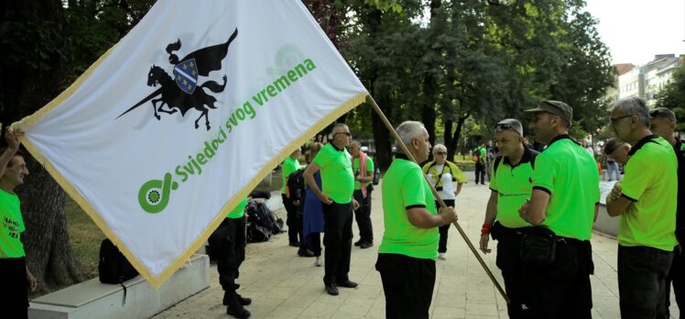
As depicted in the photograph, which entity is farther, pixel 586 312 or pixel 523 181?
pixel 523 181

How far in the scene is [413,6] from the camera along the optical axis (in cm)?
2473

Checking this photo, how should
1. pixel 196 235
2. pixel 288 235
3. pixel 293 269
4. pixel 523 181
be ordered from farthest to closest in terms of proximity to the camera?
pixel 288 235 → pixel 293 269 → pixel 523 181 → pixel 196 235

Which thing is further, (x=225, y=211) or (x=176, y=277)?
(x=176, y=277)

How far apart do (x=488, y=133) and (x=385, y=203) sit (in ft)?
114

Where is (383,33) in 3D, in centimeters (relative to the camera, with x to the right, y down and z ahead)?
(193, -595, 2577)

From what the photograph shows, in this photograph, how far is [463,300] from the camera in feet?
19.9

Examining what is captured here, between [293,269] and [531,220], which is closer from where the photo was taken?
[531,220]

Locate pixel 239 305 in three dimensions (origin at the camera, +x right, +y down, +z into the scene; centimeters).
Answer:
(-104, 148, 552)

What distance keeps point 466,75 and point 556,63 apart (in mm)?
5789

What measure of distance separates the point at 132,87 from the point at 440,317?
3.69 meters

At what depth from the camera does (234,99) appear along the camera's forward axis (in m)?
3.37

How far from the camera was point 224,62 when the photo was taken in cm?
343

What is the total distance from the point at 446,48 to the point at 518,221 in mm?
20177

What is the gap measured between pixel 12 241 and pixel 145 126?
1.40 m

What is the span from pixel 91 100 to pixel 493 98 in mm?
23341

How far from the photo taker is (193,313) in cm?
567

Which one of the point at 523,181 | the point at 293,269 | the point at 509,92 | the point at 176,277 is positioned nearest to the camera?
the point at 523,181

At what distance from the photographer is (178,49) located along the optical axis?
11.2 feet

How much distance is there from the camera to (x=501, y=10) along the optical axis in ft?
81.6

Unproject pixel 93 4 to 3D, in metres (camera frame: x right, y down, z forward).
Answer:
(-4.86, -3.04, 10.66)

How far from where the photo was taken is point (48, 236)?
6.08 metres

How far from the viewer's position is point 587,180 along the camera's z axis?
3570 mm
